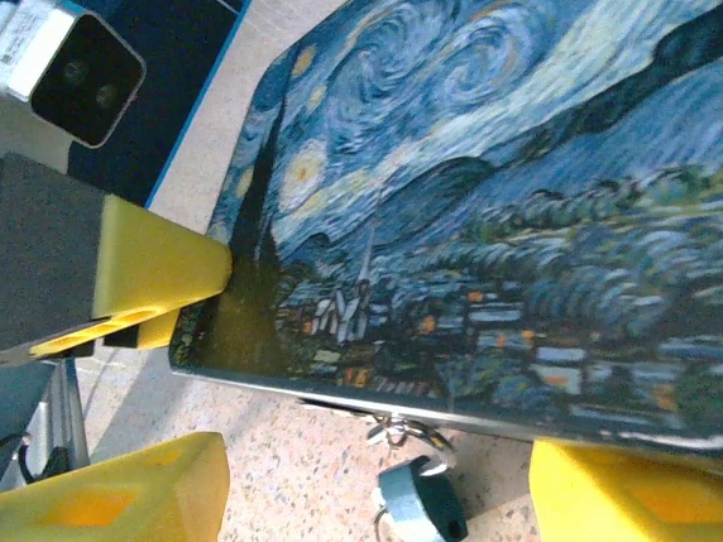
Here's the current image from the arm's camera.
Sliding the starry-night tin box at pixel <508, 206> over to the small grey-blue padlock at pixel <422, 502> would move it in the image in this vertical direction: down.
Pushing the starry-night tin box at pixel <508, 206> to the small grey-blue padlock at pixel <422, 502> moves it, in depth from the camera, farther
The sideways direction that takes the gripper toward the small grey-blue padlock at pixel <422, 502> is right.
The correct sideways move for the gripper to line up with the starry-night tin box at pixel <508, 206> is to the right.
